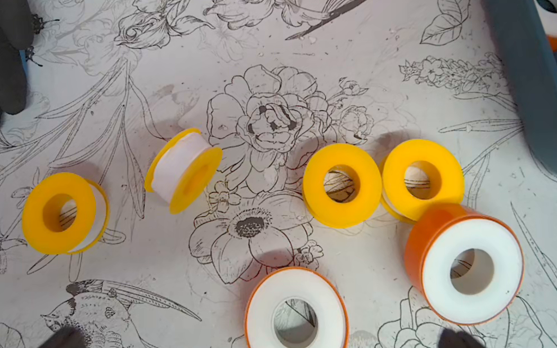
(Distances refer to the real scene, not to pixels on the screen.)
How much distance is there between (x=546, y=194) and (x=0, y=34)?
1.558ft

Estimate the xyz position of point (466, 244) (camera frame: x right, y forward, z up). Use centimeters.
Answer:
(12.2, 25.7, -4.2)

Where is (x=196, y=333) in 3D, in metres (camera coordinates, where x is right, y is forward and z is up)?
(-0.063, 0.295, -0.111)

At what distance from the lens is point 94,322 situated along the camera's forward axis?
0.30m

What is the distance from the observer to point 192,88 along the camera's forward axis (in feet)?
1.08

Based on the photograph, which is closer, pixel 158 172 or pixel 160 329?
pixel 158 172

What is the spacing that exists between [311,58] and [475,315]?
0.720ft

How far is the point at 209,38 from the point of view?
336 mm

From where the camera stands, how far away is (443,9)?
13.13 inches

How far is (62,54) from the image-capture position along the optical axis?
33.8 centimetres

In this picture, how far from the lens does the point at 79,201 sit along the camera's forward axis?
0.947 ft

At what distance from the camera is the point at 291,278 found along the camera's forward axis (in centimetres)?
27.8

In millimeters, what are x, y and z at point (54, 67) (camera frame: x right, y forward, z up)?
(-208, 336, 93)

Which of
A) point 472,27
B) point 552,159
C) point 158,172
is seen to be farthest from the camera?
point 472,27

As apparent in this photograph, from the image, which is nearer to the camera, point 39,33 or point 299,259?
point 299,259

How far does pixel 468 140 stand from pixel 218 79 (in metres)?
0.21

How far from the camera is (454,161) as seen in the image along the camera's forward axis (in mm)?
287

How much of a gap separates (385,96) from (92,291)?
279mm

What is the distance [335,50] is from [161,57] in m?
0.16

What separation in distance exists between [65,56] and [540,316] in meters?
0.44

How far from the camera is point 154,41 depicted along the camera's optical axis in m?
0.34

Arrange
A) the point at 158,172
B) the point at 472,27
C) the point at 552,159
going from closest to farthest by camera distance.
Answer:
the point at 158,172 → the point at 552,159 → the point at 472,27

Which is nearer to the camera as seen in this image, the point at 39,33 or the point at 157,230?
the point at 157,230
